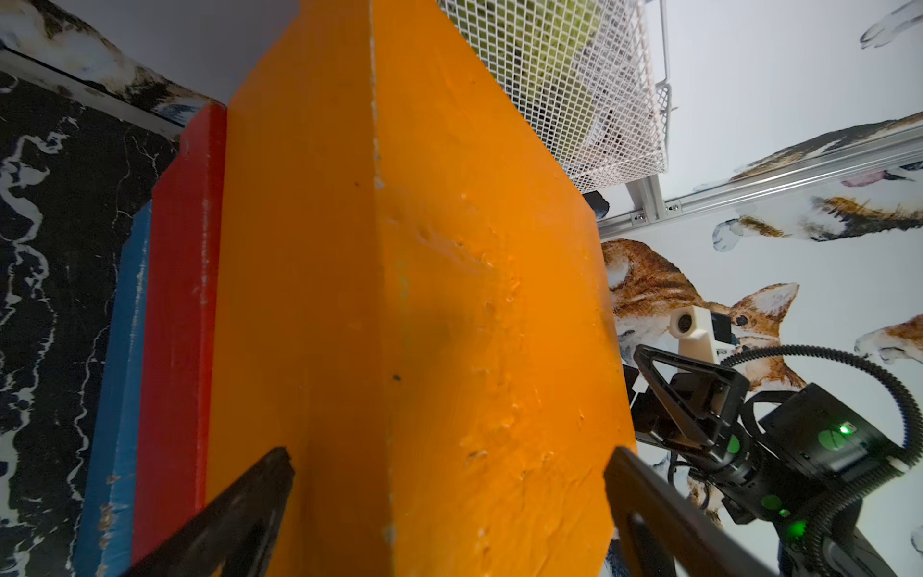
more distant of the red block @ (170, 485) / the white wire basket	white wire basket
